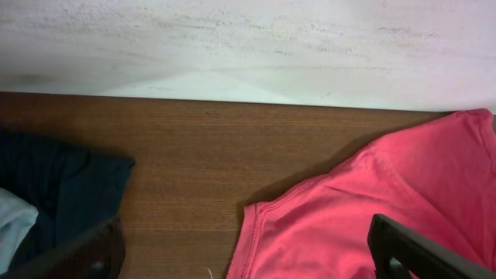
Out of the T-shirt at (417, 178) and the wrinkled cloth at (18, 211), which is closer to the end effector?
the wrinkled cloth
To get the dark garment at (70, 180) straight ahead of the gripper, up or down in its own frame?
down
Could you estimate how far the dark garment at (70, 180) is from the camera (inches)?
8.6 in
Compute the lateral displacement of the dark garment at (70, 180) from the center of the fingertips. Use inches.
left: 6.1 in
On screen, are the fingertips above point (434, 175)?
no
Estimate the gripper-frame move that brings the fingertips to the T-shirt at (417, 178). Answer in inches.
right: 8.4 in / down: 4.3 in / forward: 7.5 in
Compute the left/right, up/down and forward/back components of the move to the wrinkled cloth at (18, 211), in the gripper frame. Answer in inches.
left: 7.1 in / down: 2.6 in / forward: 3.2 in
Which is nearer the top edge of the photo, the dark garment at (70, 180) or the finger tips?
the dark garment at (70, 180)
